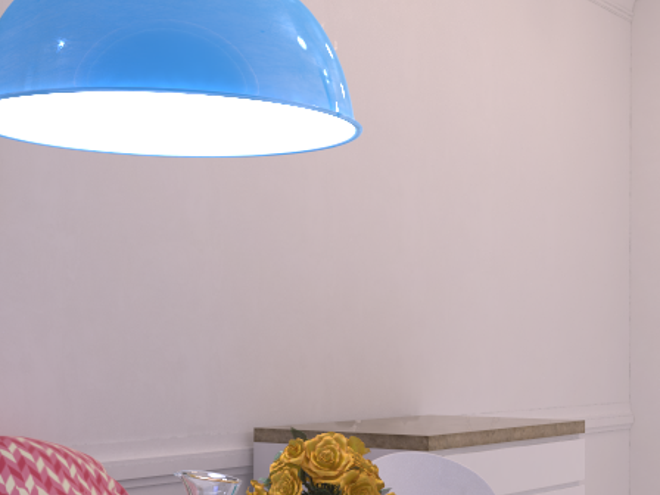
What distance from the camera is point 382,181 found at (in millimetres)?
4830

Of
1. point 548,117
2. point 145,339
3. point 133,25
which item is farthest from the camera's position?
point 548,117

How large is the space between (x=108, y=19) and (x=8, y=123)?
16.1 inches

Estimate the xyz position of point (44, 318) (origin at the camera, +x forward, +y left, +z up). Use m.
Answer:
(3.54, 0.75, -0.19)

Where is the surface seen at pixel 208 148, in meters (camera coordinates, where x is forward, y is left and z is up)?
(2.22, 0.20, 0.16)

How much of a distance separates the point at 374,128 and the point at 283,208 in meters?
0.62

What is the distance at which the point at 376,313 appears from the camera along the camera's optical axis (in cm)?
476

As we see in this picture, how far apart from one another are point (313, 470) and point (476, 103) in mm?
3747

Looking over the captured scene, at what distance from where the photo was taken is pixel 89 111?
216 cm

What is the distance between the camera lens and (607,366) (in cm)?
635

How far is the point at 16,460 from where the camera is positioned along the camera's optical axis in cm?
308

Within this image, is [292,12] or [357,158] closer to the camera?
[292,12]

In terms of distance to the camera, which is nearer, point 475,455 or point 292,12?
point 292,12

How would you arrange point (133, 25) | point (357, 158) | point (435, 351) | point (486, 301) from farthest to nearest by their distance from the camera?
1. point (486, 301)
2. point (435, 351)
3. point (357, 158)
4. point (133, 25)

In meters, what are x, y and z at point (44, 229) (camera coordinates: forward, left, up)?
(3.56, 0.75, 0.05)

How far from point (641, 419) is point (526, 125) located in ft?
5.73

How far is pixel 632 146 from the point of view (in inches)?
261

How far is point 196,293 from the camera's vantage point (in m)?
4.01

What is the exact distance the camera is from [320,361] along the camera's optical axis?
14.7 feet

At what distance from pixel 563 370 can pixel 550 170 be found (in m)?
0.92

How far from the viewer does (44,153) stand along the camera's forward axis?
357 centimetres

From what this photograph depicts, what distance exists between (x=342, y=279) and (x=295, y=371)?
416 millimetres

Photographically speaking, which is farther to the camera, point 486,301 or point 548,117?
point 548,117
